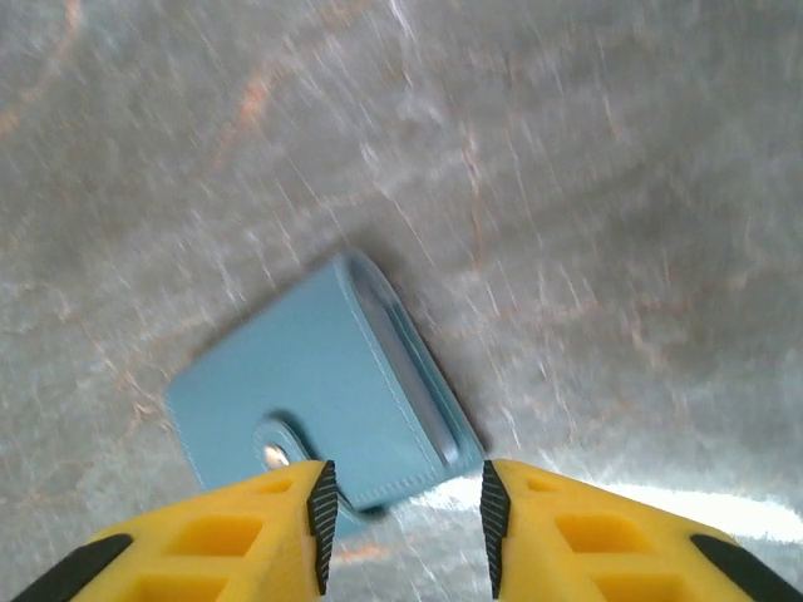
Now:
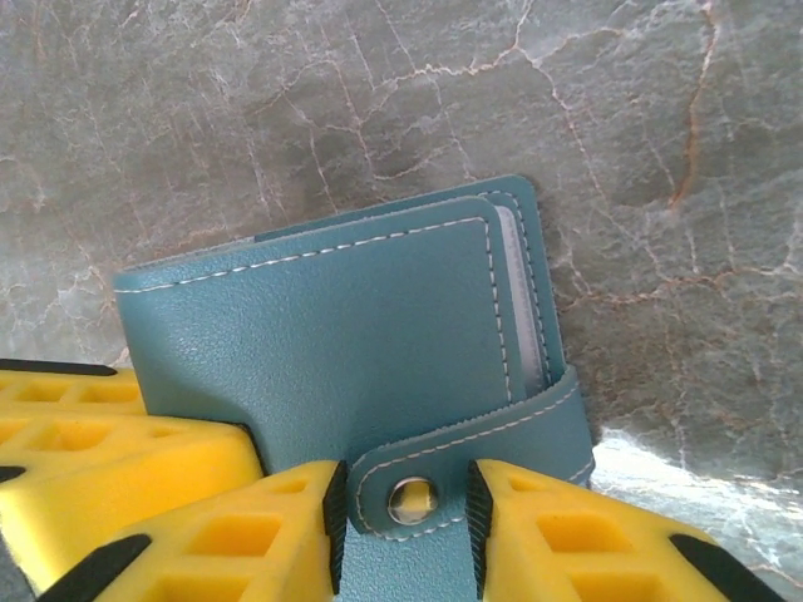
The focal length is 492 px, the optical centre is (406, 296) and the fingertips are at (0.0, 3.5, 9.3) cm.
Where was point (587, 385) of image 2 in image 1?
[451, 395]
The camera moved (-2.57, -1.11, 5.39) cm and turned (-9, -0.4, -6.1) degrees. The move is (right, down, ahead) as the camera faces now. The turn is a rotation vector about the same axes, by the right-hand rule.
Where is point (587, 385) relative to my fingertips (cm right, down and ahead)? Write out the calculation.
In image 1: (451, 395)
Lens distortion: small
Without the rotation = (451, 395) rotated by (9, 0.4, 6.1) degrees = (447, 321)
Disparity in x = 447 - 587 = -140 px
Pixels from centre = 447 - 406 = 41 px
Depth = (focal length * move right - pixels from centre * move ahead) / disparity = (492 * (-2.57) - 41 * 5.39) / (-140) = (-1264.44 - 220.99) / (-140) = -1485.43 / (-140) = 10.6 cm
Right of the camera = (x - centre x) * depth / focal length = (587 - 406) * 10.6 / 492 = 3.9 cm
Down from the camera = (y - centre y) * depth / focal length = (385 - 296) * 10.6 / 492 = 1.9 cm
Offset = (right, down, depth) - fingertips = (3.9, 1.9, 10.6) - (0.0, 3.5, 9.3) = (3.9, -1.6, 1.3) cm
Between the fingers? no
